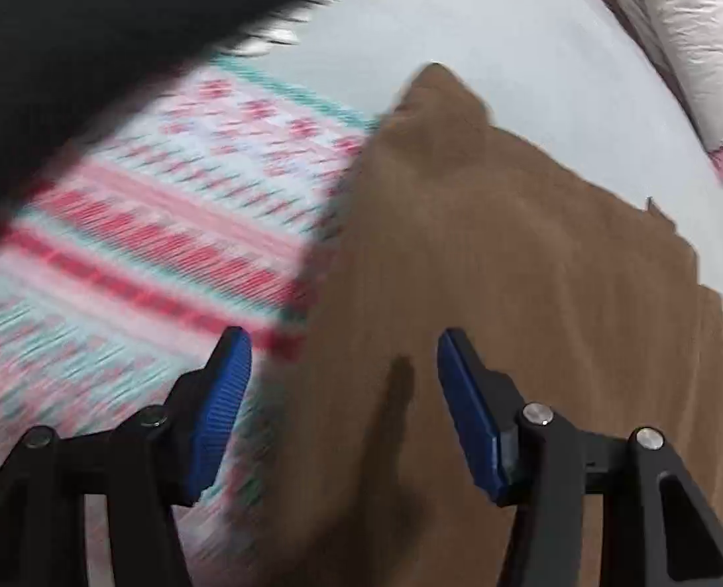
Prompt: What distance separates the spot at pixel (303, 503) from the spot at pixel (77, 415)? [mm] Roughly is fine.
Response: 91 millimeters

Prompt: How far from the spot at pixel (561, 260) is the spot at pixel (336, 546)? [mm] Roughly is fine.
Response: 178 millimeters

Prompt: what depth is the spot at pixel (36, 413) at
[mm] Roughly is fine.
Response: 116 millimeters

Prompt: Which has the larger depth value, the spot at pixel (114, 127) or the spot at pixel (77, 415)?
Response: the spot at pixel (114, 127)

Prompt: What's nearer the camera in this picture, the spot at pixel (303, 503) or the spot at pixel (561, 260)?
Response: the spot at pixel (303, 503)

